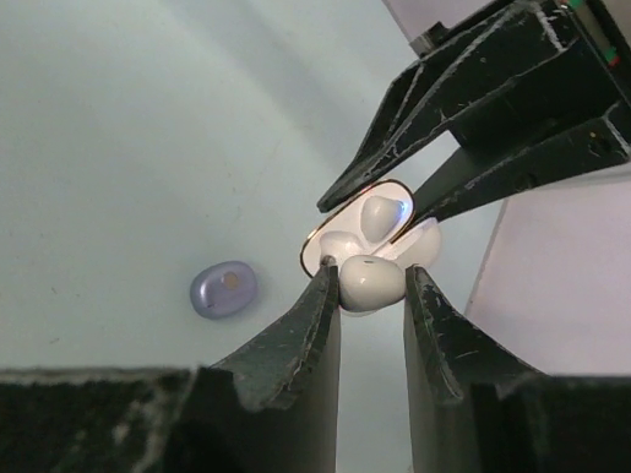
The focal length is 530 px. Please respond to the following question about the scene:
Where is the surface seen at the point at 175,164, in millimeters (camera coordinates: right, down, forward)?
(-122, -64, 484)

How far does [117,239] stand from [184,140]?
0.11m

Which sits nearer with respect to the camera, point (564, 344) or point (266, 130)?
point (266, 130)

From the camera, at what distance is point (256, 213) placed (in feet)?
1.77

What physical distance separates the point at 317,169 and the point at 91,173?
0.24 meters

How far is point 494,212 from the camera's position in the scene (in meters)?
0.86

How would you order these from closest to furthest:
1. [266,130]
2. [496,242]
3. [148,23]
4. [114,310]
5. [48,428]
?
[48,428] < [114,310] < [148,23] < [266,130] < [496,242]

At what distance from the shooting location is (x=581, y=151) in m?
0.18

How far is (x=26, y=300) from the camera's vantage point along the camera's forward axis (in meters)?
0.41

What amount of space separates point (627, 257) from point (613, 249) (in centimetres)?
2.8

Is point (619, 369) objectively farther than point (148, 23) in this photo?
Yes

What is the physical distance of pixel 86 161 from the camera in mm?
435

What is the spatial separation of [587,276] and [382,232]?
2.065 feet

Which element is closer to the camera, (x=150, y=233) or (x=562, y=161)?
(x=562, y=161)

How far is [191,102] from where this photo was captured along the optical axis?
497mm

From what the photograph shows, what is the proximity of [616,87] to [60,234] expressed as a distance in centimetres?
39.0

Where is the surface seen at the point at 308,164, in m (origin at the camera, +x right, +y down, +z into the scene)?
(-0.006, -0.080, 0.587)

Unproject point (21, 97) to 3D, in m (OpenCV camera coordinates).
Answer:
(-0.214, -0.102, 0.407)

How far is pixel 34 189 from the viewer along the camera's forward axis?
0.41 metres

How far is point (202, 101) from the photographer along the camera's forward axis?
0.51 metres

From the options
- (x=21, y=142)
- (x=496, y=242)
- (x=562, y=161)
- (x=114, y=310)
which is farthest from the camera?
(x=496, y=242)

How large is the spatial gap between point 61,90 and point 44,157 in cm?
5.5

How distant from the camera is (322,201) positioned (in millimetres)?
235
